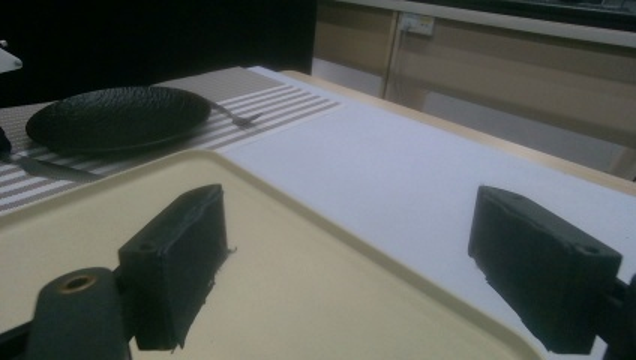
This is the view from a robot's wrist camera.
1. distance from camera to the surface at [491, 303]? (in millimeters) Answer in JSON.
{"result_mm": 247}
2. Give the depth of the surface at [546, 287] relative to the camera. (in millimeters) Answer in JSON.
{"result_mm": 73}
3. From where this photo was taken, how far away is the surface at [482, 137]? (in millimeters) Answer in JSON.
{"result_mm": 529}
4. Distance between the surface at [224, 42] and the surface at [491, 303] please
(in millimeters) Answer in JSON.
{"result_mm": 790}
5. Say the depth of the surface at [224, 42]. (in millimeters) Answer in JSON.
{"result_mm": 801}
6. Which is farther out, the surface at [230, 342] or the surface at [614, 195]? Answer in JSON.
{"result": "surface at [614, 195]"}
